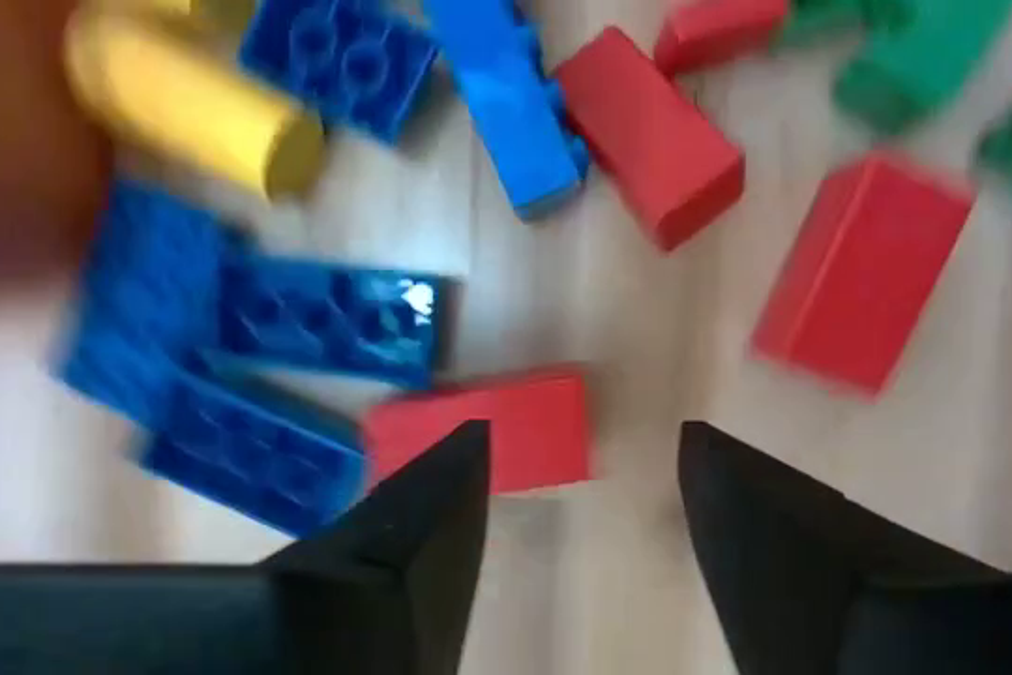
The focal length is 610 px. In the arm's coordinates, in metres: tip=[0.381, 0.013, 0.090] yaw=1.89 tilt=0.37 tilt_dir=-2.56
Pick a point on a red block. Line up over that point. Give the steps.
Red block: at (668, 156)
Going straight down, the gripper lands at: (593, 416)
Error right in the image ≈ 0.021 m
Error up in the image ≈ 0.070 m
Image right, in the arm's axes = (cos(yaw), sin(yaw)) = (cos(1.89), sin(1.89)) = (-0.314, 0.949)
Image up, in the arm's axes = (-sin(yaw), cos(yaw)) = (-0.949, -0.314)
Move = error right · image right + error up · image up = 0.021 · (-0.314, 0.949) + 0.070 · (-0.949, -0.314) = (-0.073, -0.002) m
Goal = tip + move = (0.381, 0.013) + (-0.073, -0.002) = (0.308, 0.011) m
Length of the move = √((-0.073)² + (-0.002)²) = 0.073 m
Lined up before moving (within 0.02 m)? 0.073 ≥ 0.02, so no
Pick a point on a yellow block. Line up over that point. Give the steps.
Yellow block: at (173, 96)
Going straight down, the gripper lands at: (593, 416)
Error right in the image ≈ -0.111 m
Error up in the image ≈ 0.087 m
Image right, in the arm's axes = (cos(yaw), sin(yaw)) = (cos(1.89), sin(1.89)) = (-0.314, 0.949)
Image up, in the arm's axes = (-sin(yaw), cos(yaw)) = (-0.949, -0.314)
Move = error right · image right + error up · image up = -0.111 · (-0.314, 0.949) + 0.087 · (-0.949, -0.314) = (-0.048, -0.133) m
Goal = tip + move = (0.381, 0.013) + (-0.048, -0.133) = (0.333, -0.120) m
Length of the move = √((-0.048)² + (-0.133)²) = 0.141 m
Lined up before moving (within 0.02 m)? 0.141 ≥ 0.02, so no
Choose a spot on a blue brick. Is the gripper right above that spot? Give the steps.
Blue brick: at (327, 317)
Going straight down, the gripper lands at: (593, 416)
Error right in the image ≈ -0.076 m
Error up in the image ≈ 0.028 m
Image right, in the arm's axes = (cos(yaw), sin(yaw)) = (cos(1.89), sin(1.89)) = (-0.314, 0.949)
Image up, in the arm's axes = (-sin(yaw), cos(yaw)) = (-0.949, -0.314)
Move = error right · image right + error up · image up = -0.076 · (-0.314, 0.949) + 0.028 · (-0.949, -0.314) = (-0.003, -0.081) m
Goal = tip + move = (0.381, 0.013) + (-0.003, -0.081) = (0.378, -0.068) m
Length of the move = √((-0.003)² + (-0.081)²) = 0.081 m
Lined up (within 0.02 m)? 0.081 ≥ 0.02, so no
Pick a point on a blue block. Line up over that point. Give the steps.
Blue block: at (272, 462)
Going straight down, the gripper lands at: (593, 416)
Error right in the image ≈ -0.094 m
Error up in the image ≈ -0.014 m
Image right, in the arm's axes = (cos(yaw), sin(yaw)) = (cos(1.89), sin(1.89)) = (-0.314, 0.949)
Image up, in the arm's axes = (-sin(yaw), cos(yaw)) = (-0.949, -0.314)
Move = error right · image right + error up · image up = -0.094 · (-0.314, 0.949) + (-0.014) · (-0.949, -0.314) = (0.043, -0.085) m
Goal = tip + move = (0.381, 0.013) + (0.043, -0.085) = (0.424, -0.072) m
Length of the move = √(0.043² + (-0.085)²) = 0.095 m
Lined up before moving (within 0.02 m)? 0.095 ≥ 0.02, so no
